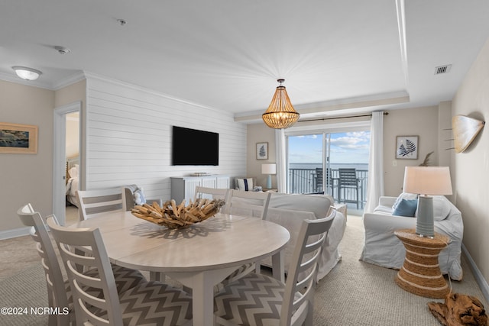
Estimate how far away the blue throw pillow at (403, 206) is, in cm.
301.2
